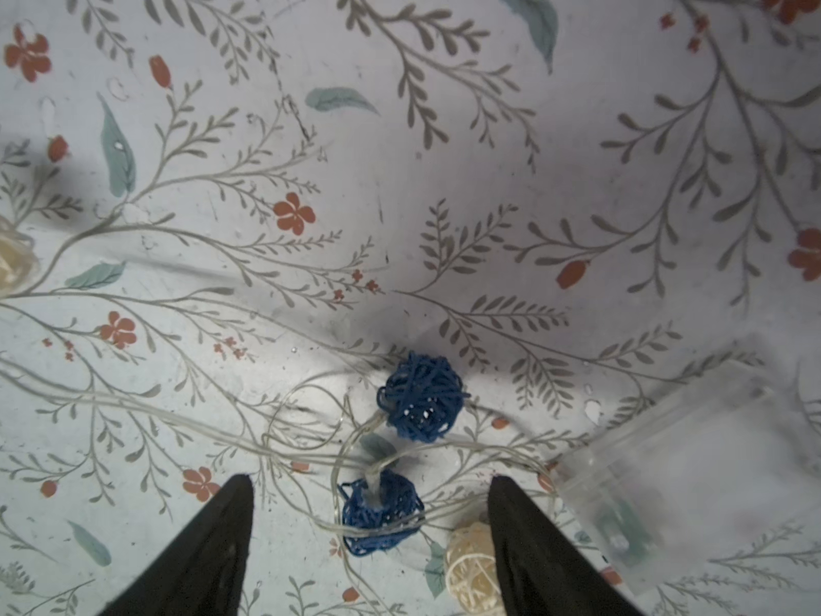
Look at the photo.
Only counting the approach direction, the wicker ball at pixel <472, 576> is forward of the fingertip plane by 24 millimetres.
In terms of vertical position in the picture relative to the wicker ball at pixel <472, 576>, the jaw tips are further up.
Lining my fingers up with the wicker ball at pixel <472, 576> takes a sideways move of 44 millimetres to the right.
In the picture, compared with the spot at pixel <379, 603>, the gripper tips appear higher.
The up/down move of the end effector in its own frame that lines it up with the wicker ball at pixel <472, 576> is 82 millimetres down.
